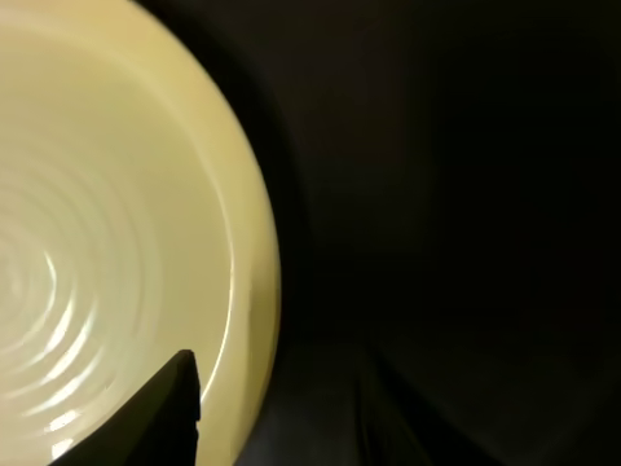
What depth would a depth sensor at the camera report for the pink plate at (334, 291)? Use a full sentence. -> I can't find the pink plate in this picture.
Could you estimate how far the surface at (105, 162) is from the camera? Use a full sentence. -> The range from the camera to the surface at (105, 162) is 121 millimetres.
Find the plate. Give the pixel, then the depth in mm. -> (12, 246), 119 millimetres
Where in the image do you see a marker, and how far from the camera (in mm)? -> I can't spot any marker.
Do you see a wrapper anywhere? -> No
